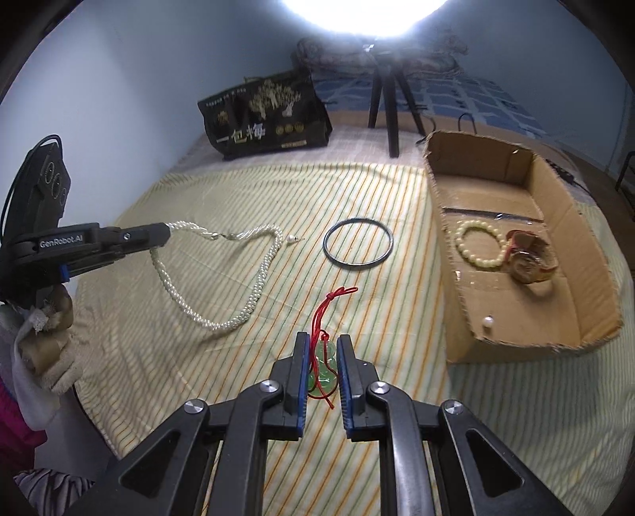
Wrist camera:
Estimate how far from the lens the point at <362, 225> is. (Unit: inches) 10.1 inches
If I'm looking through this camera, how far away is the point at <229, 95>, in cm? 33.0 centimetres
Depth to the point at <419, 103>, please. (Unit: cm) 52.1 centimetres
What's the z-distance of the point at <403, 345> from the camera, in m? 0.177 metres
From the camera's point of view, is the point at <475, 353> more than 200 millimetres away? No
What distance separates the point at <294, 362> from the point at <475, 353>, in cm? 11.3 centimetres
